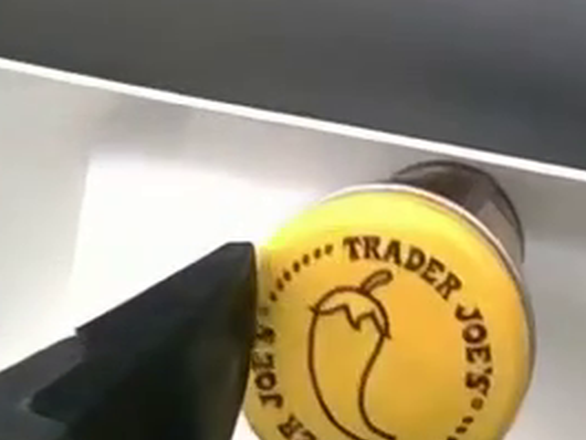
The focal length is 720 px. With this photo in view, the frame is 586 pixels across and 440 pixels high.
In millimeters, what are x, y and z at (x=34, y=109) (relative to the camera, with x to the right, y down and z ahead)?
(-71, -32, 211)

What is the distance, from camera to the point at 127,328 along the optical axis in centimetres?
7.9

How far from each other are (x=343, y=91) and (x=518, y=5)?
0.195ft

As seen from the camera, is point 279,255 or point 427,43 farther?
point 427,43

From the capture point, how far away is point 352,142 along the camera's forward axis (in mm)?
221

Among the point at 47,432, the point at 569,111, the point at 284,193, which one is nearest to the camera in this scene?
the point at 47,432

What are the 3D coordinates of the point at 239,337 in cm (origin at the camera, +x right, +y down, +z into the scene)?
(-0.6, 1.5, 9.9)

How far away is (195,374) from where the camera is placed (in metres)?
0.084

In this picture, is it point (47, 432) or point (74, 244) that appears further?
point (74, 244)

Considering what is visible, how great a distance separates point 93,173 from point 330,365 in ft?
0.524

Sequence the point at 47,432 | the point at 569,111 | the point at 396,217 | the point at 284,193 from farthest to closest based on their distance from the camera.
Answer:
the point at 284,193 > the point at 569,111 > the point at 396,217 > the point at 47,432

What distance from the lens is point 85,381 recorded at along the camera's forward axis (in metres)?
0.068

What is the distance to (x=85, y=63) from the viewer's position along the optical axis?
0.248 metres

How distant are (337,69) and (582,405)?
0.416 feet

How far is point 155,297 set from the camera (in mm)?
88

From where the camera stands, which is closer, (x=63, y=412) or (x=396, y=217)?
(x=63, y=412)

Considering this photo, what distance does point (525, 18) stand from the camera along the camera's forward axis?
0.201 meters

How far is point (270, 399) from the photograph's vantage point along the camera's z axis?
11.5 centimetres

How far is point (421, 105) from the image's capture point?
215 mm

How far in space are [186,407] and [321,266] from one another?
3.4 centimetres

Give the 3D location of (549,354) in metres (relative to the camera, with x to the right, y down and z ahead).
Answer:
(0.078, 0.041, 0.212)

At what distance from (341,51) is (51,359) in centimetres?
16.5

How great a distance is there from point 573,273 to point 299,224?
0.127 meters
